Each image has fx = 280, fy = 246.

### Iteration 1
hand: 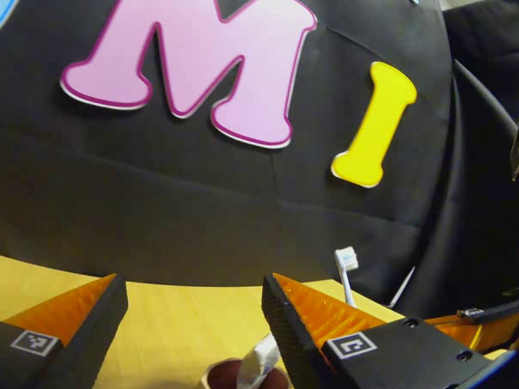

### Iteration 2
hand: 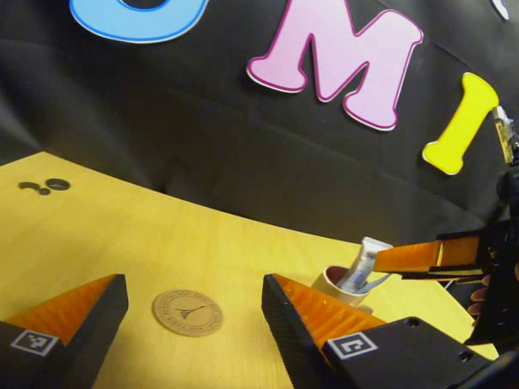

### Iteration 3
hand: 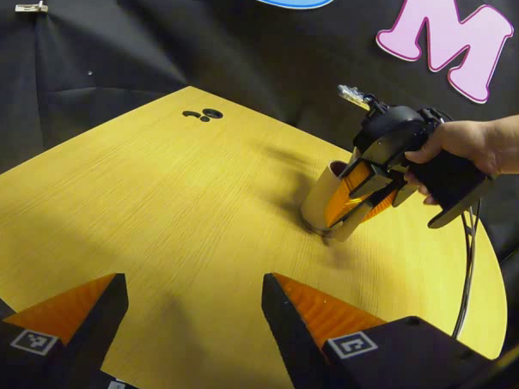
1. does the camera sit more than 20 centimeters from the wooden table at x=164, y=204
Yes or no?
Yes
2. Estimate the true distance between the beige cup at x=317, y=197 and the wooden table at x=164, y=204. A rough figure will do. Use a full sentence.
The direct distance between the beige cup at x=317, y=197 and the wooden table at x=164, y=204 works out to 23 centimeters.
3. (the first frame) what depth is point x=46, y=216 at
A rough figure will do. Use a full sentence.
In camera coordinates, point x=46, y=216 has a depth of 31 centimeters.
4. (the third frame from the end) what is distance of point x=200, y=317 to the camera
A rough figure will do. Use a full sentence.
The depth of point x=200, y=317 is 43 centimeters.
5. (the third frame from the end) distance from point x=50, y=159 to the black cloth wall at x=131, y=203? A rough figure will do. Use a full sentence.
The straight-line distance between point x=50, y=159 and the black cloth wall at x=131, y=203 is 14 centimeters.
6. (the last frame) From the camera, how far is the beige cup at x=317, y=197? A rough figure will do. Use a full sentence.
Looking through the camera, the beige cup at x=317, y=197 is about 42 centimeters away.
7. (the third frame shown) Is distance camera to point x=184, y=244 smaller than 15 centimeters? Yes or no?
No
